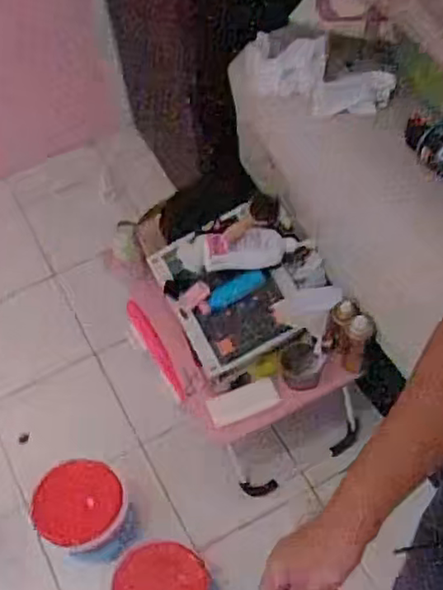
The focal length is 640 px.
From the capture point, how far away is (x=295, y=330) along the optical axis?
54.43 inches

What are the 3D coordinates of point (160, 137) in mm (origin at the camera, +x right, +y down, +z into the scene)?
(-147, -376, 1670)

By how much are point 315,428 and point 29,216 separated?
1275 millimetres

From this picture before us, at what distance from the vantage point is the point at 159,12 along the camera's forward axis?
1362 millimetres

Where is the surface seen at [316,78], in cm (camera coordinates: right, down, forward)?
(18.3, -40.0, 128.8)

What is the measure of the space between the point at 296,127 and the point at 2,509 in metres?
1.186

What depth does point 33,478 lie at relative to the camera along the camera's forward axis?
1.682 metres

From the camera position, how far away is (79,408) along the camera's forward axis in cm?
174.1

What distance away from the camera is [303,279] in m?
1.432

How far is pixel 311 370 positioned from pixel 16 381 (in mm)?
853

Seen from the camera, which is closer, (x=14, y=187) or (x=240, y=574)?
(x=240, y=574)

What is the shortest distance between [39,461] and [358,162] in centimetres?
110.9

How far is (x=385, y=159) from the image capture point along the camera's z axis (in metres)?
1.371

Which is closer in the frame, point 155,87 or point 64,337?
point 155,87

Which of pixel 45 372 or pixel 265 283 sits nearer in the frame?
pixel 265 283

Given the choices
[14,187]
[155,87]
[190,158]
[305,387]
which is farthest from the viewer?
[14,187]

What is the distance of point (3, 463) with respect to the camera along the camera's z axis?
1.676 meters

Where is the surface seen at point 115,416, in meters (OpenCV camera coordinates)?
(-0.286, 0.336, 1.720)

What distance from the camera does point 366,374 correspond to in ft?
4.627

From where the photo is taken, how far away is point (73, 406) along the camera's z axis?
1747 millimetres

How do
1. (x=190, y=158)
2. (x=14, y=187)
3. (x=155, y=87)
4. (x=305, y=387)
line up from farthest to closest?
(x=14, y=187) > (x=190, y=158) > (x=155, y=87) > (x=305, y=387)

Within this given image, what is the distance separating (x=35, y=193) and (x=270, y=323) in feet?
4.055

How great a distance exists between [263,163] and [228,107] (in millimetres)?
278
